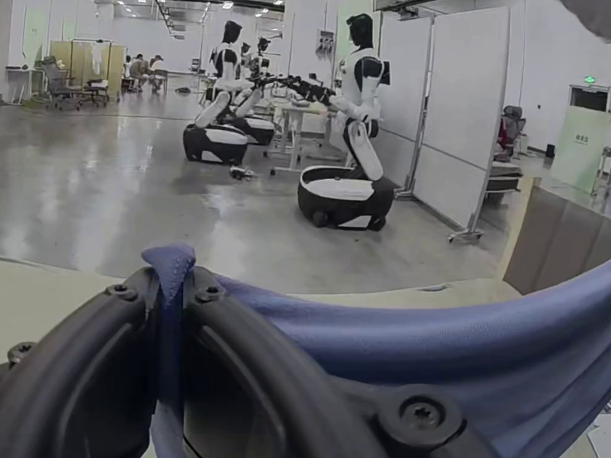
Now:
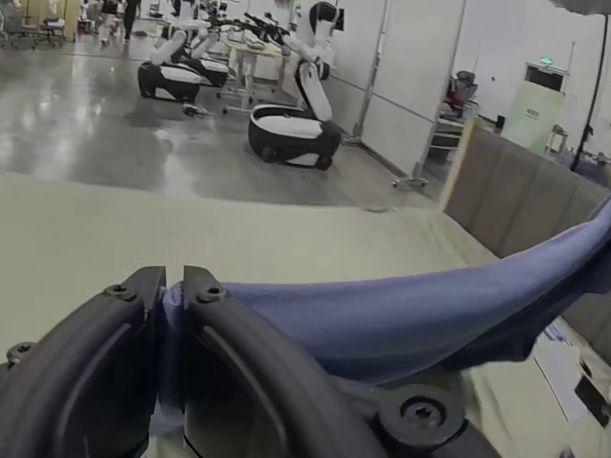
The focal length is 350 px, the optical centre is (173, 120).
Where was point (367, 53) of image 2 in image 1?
[415, 101]
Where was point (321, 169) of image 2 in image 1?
[374, 230]
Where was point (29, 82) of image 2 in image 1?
[74, 146]
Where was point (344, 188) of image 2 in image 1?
[399, 249]
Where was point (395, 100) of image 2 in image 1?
[447, 150]
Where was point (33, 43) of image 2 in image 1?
[77, 104]
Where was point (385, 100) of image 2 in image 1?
[436, 150]
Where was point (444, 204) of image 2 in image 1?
[504, 271]
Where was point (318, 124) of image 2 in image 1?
[369, 184]
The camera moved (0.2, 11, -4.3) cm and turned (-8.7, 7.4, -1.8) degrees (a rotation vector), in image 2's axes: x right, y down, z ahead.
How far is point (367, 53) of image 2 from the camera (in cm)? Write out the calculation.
Match in image 1: (415, 101)
Lens distortion: too large to triangulate
Depth by eye ≈ 326.7 cm
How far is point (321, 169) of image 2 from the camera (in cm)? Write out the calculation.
Match in image 1: (374, 230)
Lens distortion: too large to triangulate
Depth by eye ≈ 259.3 cm
